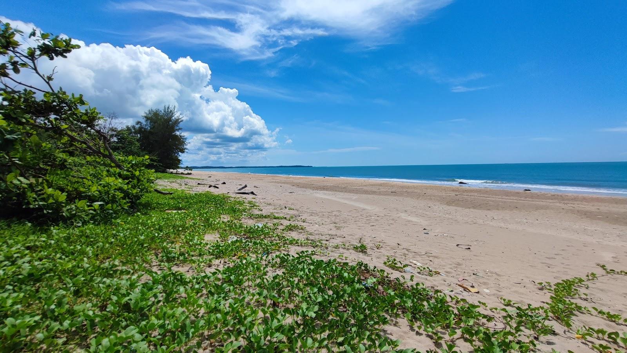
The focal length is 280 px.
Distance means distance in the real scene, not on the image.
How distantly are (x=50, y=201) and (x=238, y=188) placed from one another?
737 inches

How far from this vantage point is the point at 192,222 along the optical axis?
745 centimetres

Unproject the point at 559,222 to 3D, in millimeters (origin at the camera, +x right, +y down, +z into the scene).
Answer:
(11441, 2137, 12828)

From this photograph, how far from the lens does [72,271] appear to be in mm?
3436

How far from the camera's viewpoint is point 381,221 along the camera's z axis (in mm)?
11039

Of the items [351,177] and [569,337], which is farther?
[351,177]

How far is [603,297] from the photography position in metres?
4.70

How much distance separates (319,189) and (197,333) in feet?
85.5

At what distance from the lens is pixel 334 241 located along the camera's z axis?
288 inches

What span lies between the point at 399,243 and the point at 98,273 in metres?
6.58

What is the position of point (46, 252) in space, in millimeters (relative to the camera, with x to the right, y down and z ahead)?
(-3707, 1062, 3826)

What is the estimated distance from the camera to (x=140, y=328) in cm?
240

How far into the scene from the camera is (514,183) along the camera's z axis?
43.9 metres

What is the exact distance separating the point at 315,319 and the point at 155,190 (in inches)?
397

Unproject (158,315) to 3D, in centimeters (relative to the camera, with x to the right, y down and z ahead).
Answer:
(-149, 134, 265)

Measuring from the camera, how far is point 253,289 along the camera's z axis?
3766 millimetres

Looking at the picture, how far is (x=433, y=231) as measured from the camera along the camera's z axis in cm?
959

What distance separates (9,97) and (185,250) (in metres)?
4.83

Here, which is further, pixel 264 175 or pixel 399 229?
pixel 264 175

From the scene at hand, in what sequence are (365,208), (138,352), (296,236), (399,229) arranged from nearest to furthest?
(138,352) < (296,236) < (399,229) < (365,208)

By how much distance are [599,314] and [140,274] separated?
21.4 ft

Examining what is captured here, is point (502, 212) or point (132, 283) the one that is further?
point (502, 212)

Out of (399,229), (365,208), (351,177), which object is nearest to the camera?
(399,229)
